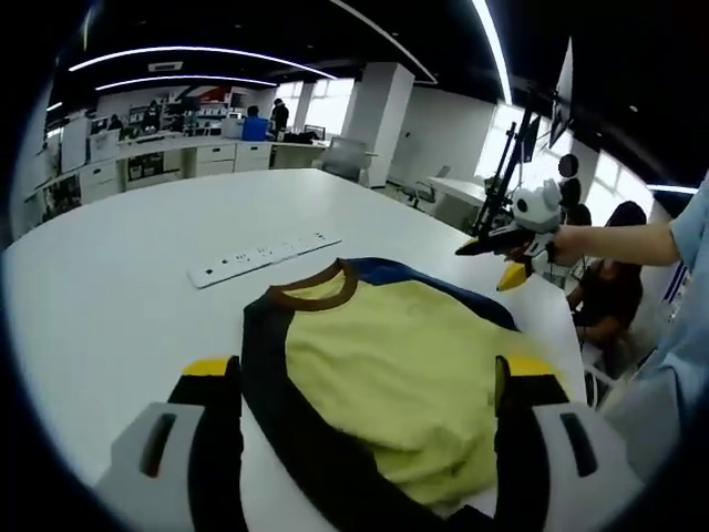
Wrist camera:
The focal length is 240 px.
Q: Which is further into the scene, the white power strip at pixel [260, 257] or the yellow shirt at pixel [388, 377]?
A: The white power strip is further away.
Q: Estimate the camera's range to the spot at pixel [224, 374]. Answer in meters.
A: Estimated at 0.077 meters.
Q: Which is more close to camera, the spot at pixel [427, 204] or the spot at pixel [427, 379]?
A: the spot at pixel [427, 379]
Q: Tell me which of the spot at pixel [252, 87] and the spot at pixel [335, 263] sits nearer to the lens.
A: The spot at pixel [335, 263].
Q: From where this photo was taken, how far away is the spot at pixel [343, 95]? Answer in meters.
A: Approximately 4.576 meters.
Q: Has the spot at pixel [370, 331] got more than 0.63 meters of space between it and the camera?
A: No.
